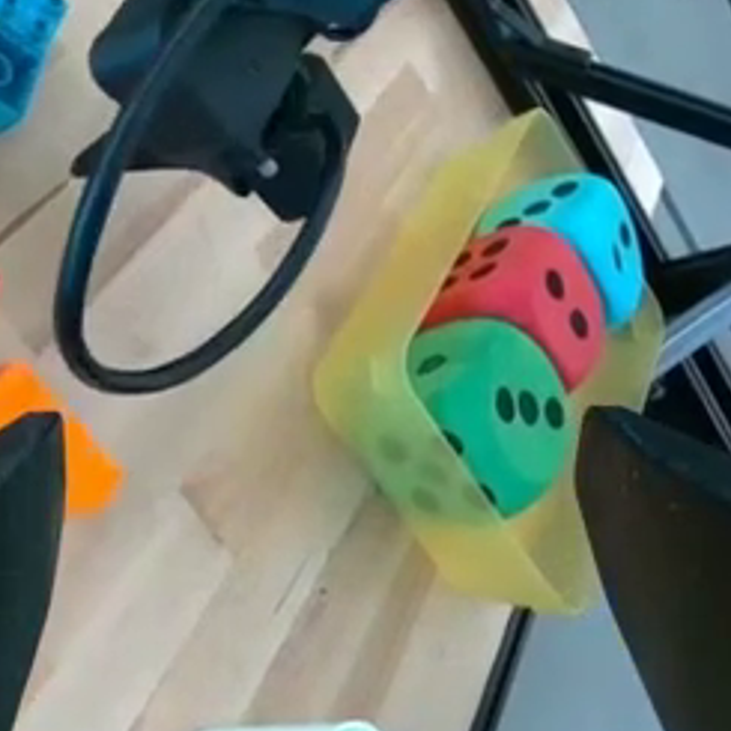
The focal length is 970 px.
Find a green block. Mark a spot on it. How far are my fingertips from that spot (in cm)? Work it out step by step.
Where the fingertips would meet: at (333, 447), depth ≈ 11.0 cm
Green block: at (484, 374), depth ≈ 47.3 cm
Ahead = object depth − fingertip depth = 47.3 − 11.0 = 36.3 cm
Right of the fingertips ≈ 10.8 cm
Down from the fingertips ≈ 2.8 cm
Straight-line distance = √(ahead² + right² + down²) = √(36.3² + 10.8² + 2.8²) = 38.0 cm
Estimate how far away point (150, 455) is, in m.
0.417
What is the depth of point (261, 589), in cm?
44.2
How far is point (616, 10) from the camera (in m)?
2.971
